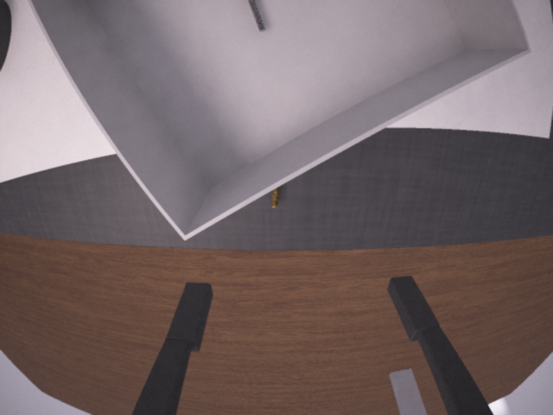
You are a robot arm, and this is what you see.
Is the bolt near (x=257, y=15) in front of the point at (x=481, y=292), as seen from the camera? Yep
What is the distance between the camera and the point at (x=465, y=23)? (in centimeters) ~12 cm
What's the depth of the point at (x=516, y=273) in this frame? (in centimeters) ~125 cm
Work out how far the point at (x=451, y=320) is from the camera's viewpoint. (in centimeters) ~140 cm
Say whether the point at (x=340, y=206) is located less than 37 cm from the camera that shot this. Yep
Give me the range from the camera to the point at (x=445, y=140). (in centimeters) ~17 cm
